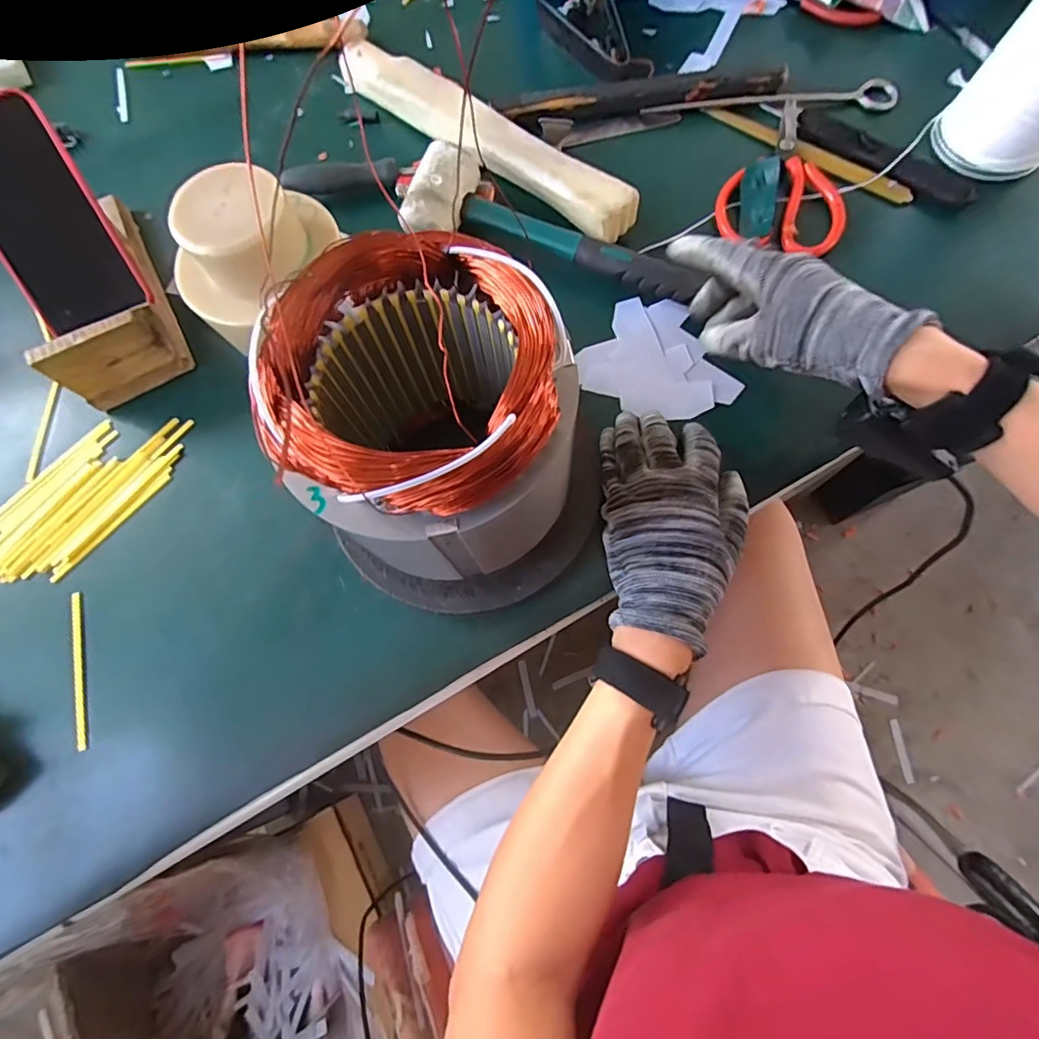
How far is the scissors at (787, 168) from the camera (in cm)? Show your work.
Edges: (790, 100), (790, 253)
Real size across the line of sight ≈ 12.9 cm
Apparent size = 253 - 100 = 153 px
Focal length ≈ 540 px
Distance from the camera = focal length * real size / apparent size = 540 * 12.9 / 153 = 45.5 cm
